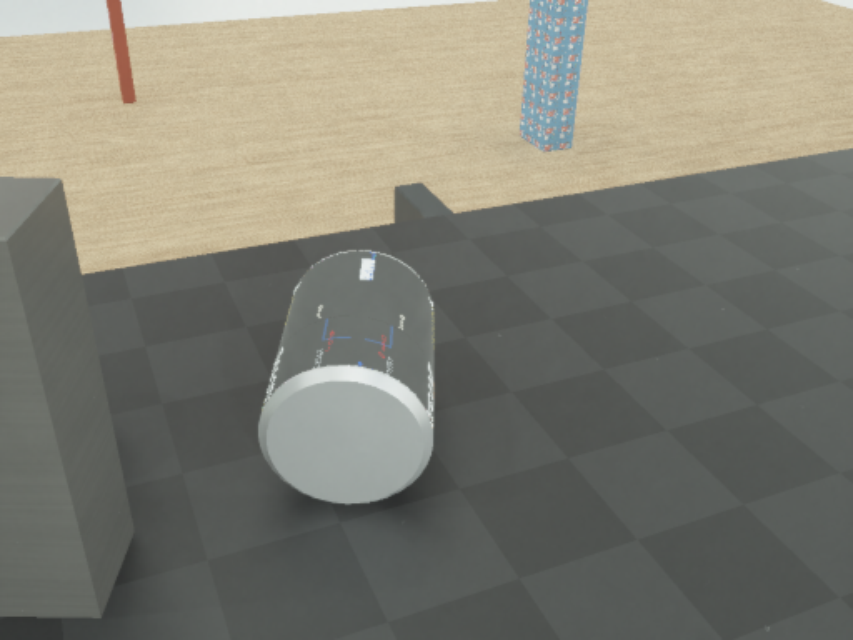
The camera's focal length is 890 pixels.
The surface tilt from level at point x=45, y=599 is 90°.
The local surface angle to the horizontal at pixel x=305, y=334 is 32°.
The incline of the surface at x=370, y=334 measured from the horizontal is 14°.
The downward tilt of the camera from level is 32°.
